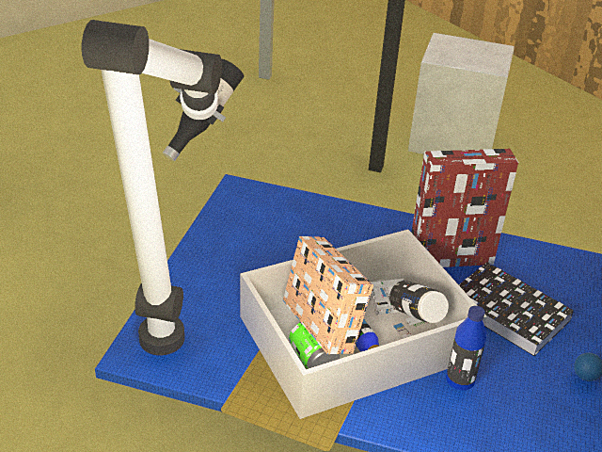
What's the depth of the ball at (588, 366) in this frame (metres)? Return JSON. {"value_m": 1.67}
From where the camera sits, does the spot at (144, 145) lie nearer than the card at (412, 327)? Return JSON. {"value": true}
What's the camera depth reading for the book at (515, 308) (metres)? Return JSON. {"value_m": 1.82}
How far back from the lens is the box at (464, 204) (metres)? Return JSON. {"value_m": 1.86}
Not the pixel distance, the real one: how far is the ball at (588, 366) from the card at (412, 327) (metres)? Return JSON. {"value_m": 0.36}
What's the distance from my viewpoint to the spot at (244, 51) (metres)? Return JSON. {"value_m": 4.24}
What's the depth of the spot at (490, 137) in this frame (metres)? Return JSON. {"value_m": 3.42}
Distance, the spot at (244, 51) to the book at (515, 308) (metres)? Return JSON. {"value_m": 2.75}
